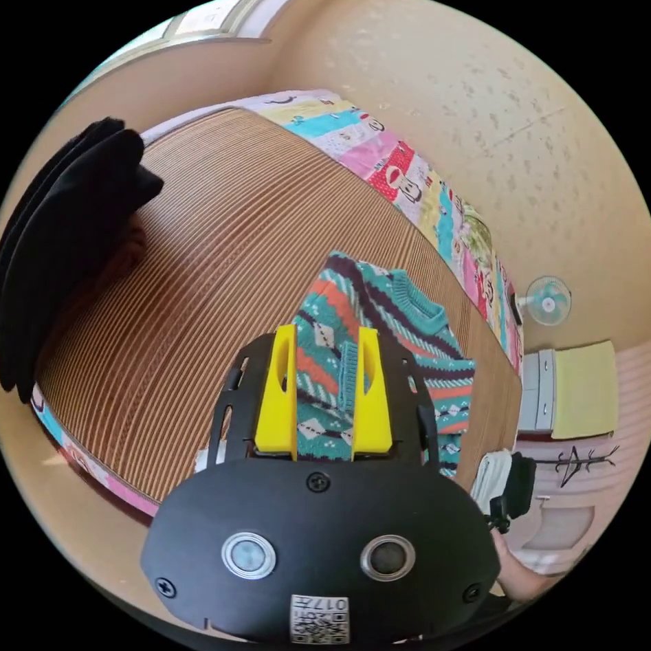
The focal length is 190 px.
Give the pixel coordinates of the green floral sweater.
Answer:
(400, 317)

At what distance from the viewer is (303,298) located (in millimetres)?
313

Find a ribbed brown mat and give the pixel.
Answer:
[235, 235]

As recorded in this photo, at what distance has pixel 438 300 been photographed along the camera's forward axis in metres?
0.489

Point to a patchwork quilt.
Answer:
(407, 180)

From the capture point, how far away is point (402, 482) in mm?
43

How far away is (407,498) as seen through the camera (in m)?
0.039

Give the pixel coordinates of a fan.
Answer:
[546,300]

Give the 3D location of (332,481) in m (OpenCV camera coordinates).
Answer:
(0.002, 0.045, 0.045)

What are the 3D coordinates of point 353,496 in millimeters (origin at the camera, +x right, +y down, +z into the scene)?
(8, 48, 41)

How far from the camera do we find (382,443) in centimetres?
6.1

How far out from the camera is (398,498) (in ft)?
0.129

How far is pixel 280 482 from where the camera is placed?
44 mm

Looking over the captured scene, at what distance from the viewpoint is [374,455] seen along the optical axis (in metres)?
0.059

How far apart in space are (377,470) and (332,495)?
0.015 m

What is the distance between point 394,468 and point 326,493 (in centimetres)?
2.2
